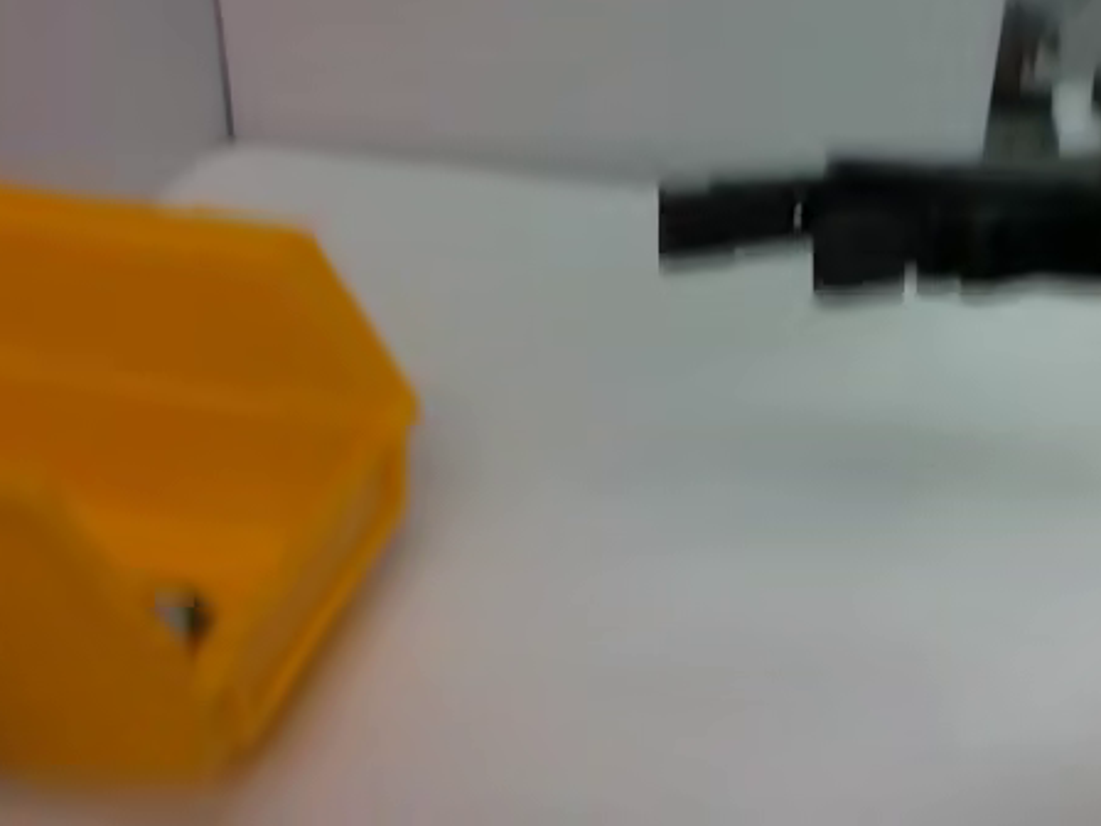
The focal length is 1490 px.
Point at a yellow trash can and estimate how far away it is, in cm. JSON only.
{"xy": [156, 500], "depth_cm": 50.7}
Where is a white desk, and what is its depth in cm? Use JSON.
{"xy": [819, 598], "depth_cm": 49.9}
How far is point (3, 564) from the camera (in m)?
0.354
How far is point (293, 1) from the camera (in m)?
0.778
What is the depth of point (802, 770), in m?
0.433
